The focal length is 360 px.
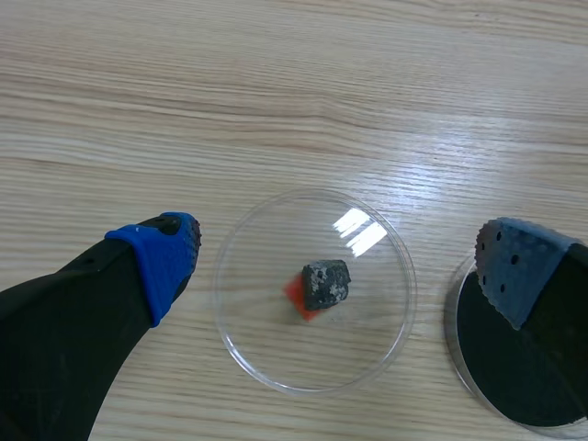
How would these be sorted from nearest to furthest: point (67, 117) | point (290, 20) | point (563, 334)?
point (563, 334), point (67, 117), point (290, 20)

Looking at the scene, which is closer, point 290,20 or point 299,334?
point 299,334

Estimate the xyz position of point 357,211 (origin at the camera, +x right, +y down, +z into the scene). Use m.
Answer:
(0.030, -0.008, 0.182)

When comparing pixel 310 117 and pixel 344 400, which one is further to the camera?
pixel 310 117

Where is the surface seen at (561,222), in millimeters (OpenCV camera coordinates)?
(139, -2, 188)

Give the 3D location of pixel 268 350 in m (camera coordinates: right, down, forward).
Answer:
(-0.013, 0.056, 0.164)

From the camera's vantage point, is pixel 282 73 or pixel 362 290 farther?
pixel 282 73

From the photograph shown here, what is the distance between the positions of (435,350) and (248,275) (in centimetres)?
9.5

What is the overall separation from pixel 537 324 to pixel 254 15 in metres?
0.20

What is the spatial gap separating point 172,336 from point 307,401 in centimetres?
6.7

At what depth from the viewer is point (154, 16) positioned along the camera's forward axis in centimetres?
19.9

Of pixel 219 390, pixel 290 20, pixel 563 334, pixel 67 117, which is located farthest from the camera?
pixel 290 20

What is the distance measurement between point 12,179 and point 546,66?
29.5 centimetres

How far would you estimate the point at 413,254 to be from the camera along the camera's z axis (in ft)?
0.59

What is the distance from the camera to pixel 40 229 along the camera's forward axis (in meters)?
0.17

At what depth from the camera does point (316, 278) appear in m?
0.15

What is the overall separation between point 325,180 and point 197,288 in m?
0.08

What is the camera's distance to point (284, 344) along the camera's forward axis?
16.5 centimetres

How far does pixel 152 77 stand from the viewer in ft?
0.62

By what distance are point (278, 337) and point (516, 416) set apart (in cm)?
11.2

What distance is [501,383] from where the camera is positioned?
16.3cm

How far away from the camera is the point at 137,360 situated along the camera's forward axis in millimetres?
159

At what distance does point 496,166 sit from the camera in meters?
0.19
